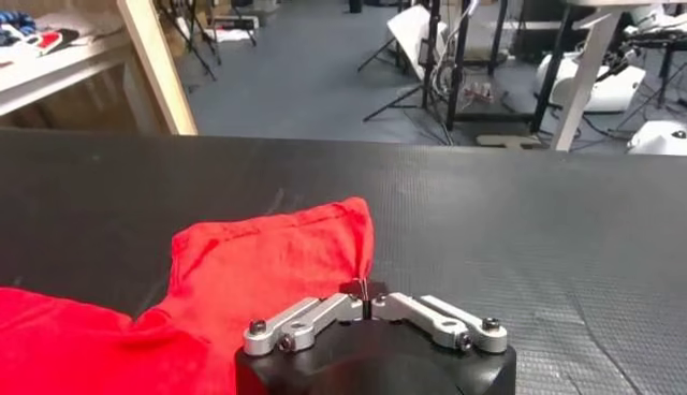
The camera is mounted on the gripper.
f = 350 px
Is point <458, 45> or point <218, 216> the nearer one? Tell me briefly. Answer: I'd say point <218, 216>.
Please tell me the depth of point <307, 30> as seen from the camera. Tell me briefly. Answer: I'd estimate 4.28 metres.
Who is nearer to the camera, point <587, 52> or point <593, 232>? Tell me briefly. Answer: It looks like point <593, 232> is nearer.
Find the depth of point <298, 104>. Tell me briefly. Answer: About 2.53 metres from the camera.
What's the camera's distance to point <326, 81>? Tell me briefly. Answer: Roughly 2.88 metres.
